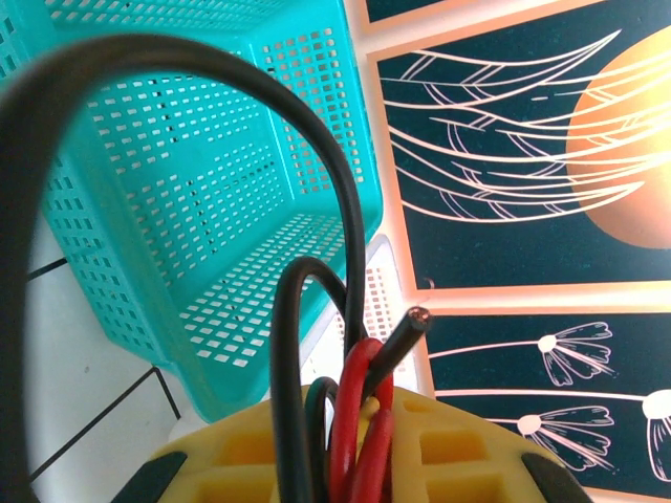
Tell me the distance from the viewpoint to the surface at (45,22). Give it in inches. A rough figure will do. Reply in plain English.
The surface at (45,22) has a depth from the camera of 6 in.
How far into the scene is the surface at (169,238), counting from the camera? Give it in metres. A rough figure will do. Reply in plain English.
Looking through the camera, the surface at (169,238) is about 0.32 m away.
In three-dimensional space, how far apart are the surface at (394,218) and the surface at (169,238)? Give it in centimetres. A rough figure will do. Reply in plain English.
The segment joining the surface at (394,218) and the surface at (169,238) has a length of 32 cm.
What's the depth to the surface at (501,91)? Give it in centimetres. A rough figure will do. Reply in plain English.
The distance from the camera to the surface at (501,91) is 46 cm.
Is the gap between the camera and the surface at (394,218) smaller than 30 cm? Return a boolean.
false
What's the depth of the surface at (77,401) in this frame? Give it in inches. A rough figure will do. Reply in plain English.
The z-distance from the camera to the surface at (77,401) is 10 in.
